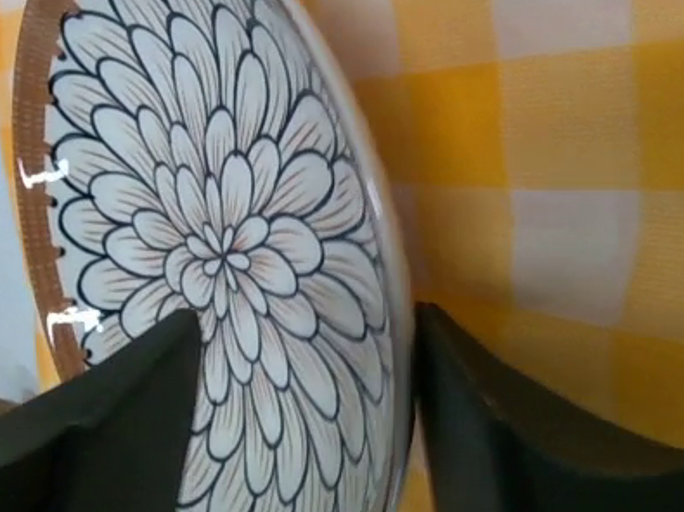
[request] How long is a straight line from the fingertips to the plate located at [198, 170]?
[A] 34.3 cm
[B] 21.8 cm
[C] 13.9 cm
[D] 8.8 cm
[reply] [D]
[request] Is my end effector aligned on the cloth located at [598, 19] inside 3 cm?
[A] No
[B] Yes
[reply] [A]
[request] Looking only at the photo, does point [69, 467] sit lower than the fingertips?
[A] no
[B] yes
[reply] [B]
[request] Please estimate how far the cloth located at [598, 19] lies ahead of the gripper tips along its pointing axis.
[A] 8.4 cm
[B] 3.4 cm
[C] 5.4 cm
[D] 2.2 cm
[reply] [D]
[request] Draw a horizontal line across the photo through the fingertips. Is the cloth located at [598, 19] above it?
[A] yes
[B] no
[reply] [A]
